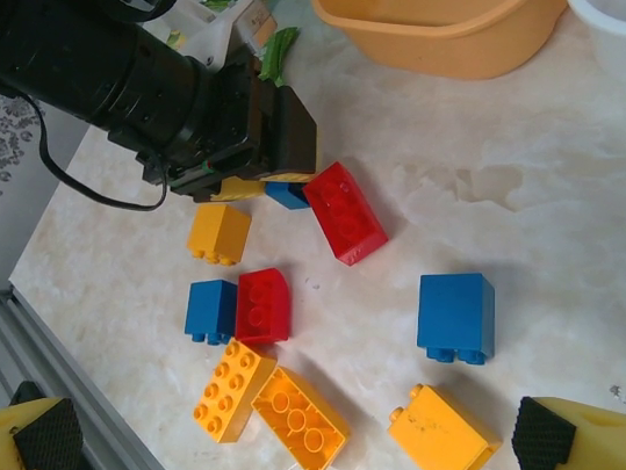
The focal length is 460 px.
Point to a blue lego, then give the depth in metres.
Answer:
[457, 316], 0.229 metres

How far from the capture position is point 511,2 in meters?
0.233

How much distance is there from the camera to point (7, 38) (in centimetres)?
18.0

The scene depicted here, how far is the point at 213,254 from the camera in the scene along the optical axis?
1.129 feet

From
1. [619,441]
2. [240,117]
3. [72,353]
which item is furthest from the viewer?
[72,353]

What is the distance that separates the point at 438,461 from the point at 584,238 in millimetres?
135

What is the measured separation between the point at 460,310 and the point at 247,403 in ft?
0.516

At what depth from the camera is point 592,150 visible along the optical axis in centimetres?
25.2

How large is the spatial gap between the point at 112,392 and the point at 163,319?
8.2 centimetres

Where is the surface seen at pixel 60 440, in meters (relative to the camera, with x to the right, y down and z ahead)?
(-0.048, 0.039, 0.083)

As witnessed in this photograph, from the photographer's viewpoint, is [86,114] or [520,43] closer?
[86,114]

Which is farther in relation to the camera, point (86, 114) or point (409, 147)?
point (409, 147)

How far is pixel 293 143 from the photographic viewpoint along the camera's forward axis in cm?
27.5

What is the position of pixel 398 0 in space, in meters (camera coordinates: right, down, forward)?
(0.067, -0.182, 0.361)

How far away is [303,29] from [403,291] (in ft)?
0.877

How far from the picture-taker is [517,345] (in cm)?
23.9

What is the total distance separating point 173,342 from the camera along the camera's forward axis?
37.3 cm

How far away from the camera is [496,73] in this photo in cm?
28.8
